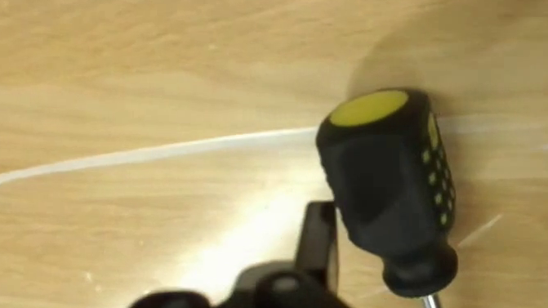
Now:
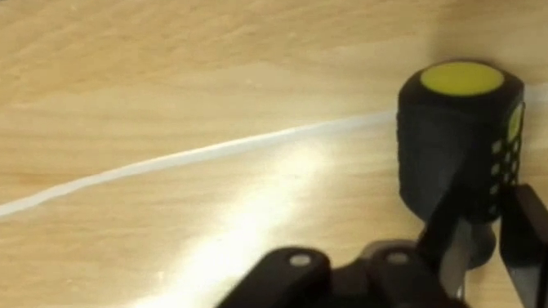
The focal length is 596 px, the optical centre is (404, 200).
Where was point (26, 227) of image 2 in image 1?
out of view
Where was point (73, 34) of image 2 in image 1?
[4, 29]
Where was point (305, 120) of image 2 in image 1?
[226, 132]
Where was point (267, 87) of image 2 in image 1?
[189, 97]
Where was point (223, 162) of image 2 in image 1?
[147, 167]
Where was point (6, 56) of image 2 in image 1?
out of view
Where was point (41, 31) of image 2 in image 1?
out of view
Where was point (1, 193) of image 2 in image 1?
out of view
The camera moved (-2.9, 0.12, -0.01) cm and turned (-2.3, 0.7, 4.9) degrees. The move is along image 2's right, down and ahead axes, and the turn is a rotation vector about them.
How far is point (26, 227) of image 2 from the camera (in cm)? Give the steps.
Same point in image 1: out of view, so can't triangulate
Estimated depth ≈ 22.6 cm
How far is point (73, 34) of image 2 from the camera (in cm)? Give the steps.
Same point in image 1: (4, 29)
Lens distortion: small
With the camera's turn undone = (4, 29) rotated by (2.3, -0.7, -4.9) degrees = (-26, 37)
Shift in x = -26 - 73 = -99 px
Pixels from centre = -26 - 404 = -430 px
Depth = (focal length · move right - pixels from centre · move ahead) / shift = (596 · (-2.9) - (-430) · (-0.01)) / (-99) = (-1728.4 - 4.3) / (-99) = -1732.7 / (-99) = 17.5 cm
